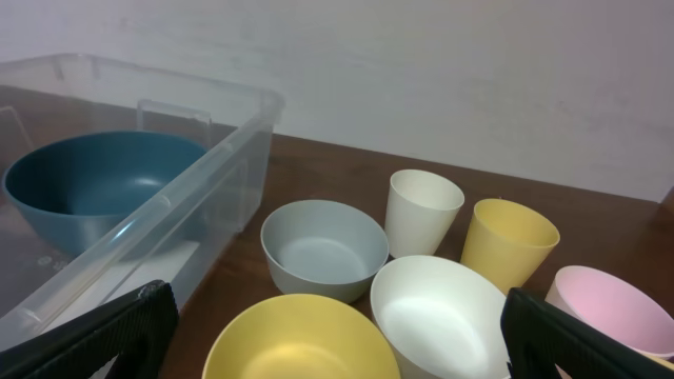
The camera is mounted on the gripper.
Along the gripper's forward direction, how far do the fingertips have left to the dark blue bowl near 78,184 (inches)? 9.6 inches along the approach axis.
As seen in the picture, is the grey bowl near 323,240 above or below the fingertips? The grey bowl near 323,240 appears above the fingertips in the picture.
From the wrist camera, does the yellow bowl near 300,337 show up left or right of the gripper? Should be left.
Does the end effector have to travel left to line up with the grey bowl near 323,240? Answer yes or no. Yes
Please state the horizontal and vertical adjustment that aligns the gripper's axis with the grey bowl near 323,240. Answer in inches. The alignment correction needed for the grey bowl near 323,240 in the gripper's own frame is 0.5 inches left and 5.5 inches down.
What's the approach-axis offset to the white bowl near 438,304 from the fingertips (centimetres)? Still 17.4 centimetres.
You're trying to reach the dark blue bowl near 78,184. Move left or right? Pretty sure it's left.
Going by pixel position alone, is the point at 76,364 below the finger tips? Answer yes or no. Yes.
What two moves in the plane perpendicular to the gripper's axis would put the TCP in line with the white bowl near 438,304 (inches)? The alignment correction needed for the white bowl near 438,304 in the gripper's frame is 3.8 inches right and 6.3 inches down.
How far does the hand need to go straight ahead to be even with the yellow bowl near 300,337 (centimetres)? Estimated 11.9 centimetres.
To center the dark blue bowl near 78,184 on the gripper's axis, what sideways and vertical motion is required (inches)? Move the gripper 10.4 inches left and 2.8 inches down.
